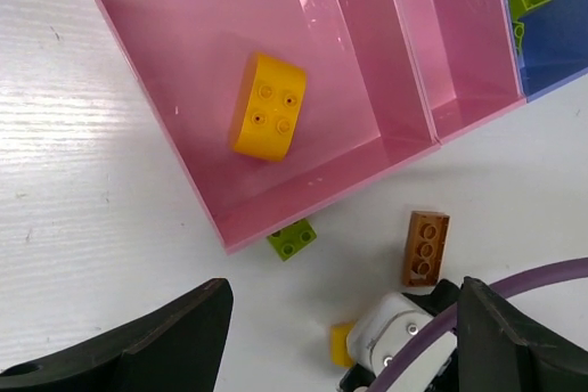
The lime brick at pixel 293,238 to the right of fingertips? no
In screen terms, is the orange-yellow brick at pixel 270,105 up or down from the lime brick at pixel 293,238? up
In this photo, is the gripper on the right or the left side of the orange-yellow brick at pixel 270,105? right
